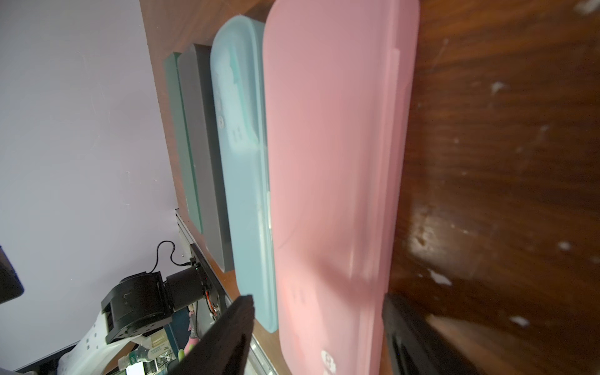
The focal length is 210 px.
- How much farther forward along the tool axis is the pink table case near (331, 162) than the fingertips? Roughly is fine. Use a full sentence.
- The forward offset of the pink table case near (331, 162) from the gripper's fingertips along the gripper's axis is 2 centimeters.
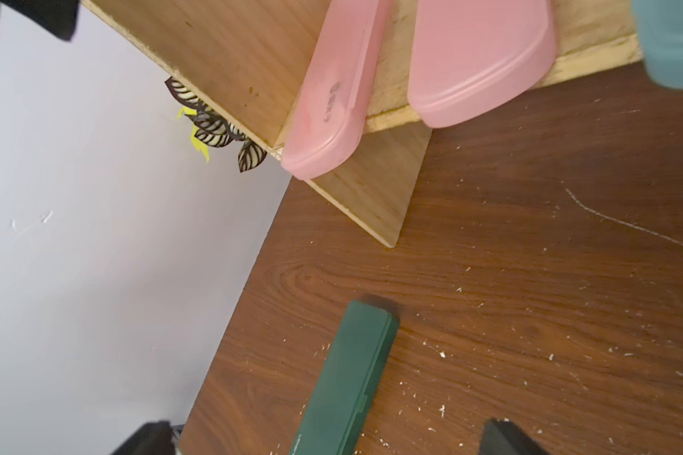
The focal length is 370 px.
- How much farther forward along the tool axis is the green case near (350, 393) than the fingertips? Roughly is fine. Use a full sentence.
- The forward offset of the green case near (350, 393) from the gripper's fingertips along the gripper's axis is 23 centimeters.
